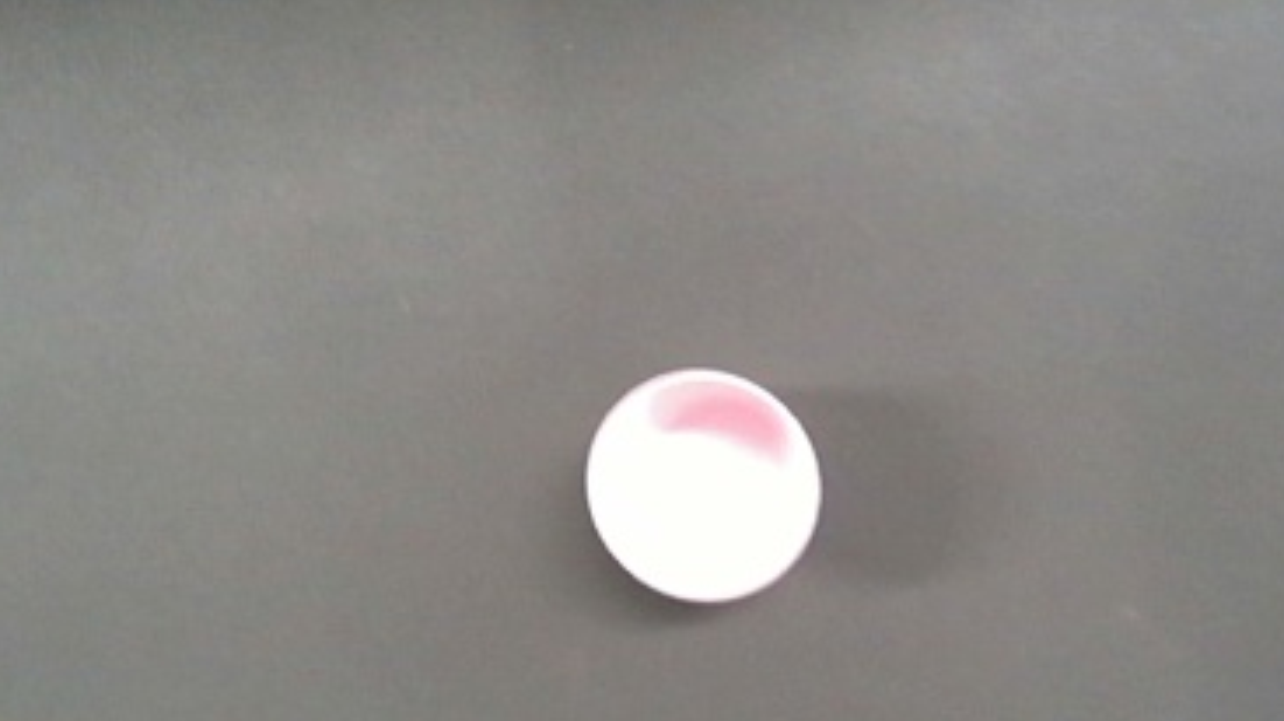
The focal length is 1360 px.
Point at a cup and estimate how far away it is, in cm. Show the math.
Position in the image: (704, 484)
Opposite edges: (586, 486), (820, 486)
Apparent size = 820 − 586 = 234 px
True size ≈ 8.3 cm
Depth = focal length × true size / apparent size = 1360 × 8.3 / 234 = 48.2 cm
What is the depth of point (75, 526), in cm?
56.5
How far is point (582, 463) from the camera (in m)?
0.544
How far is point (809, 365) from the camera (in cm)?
53.2
